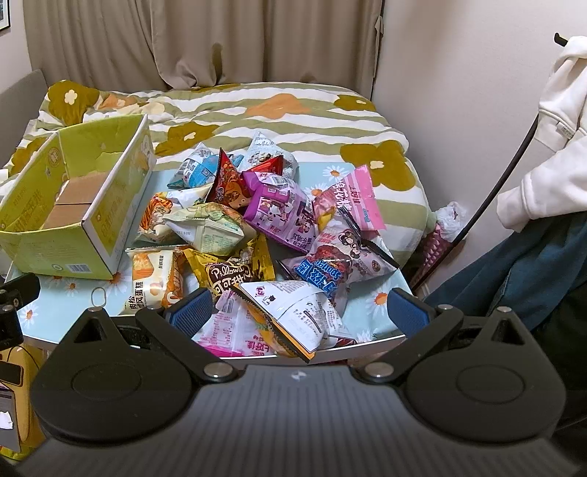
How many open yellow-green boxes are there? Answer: There is one open yellow-green box.
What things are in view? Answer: In view are shiny snack packets, an open yellow-green cardboard box, a pale blue flowered surface, a bed with a patterned cover, curtains, hanging clothes and a dark gripper.
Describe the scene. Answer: A pile of colourful snack packets sits on a pale blue flowered surface, next to an open yellow-green box. Behind it is a bed with a flowered, wavy-striped cover, in front of grey-brown curtains. Clothes hang on the right, and a dark gripper is in the foreground.
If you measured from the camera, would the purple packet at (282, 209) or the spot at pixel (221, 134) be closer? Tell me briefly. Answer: The purple packet at (282, 209), I think.
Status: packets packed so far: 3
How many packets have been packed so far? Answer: 3 packets
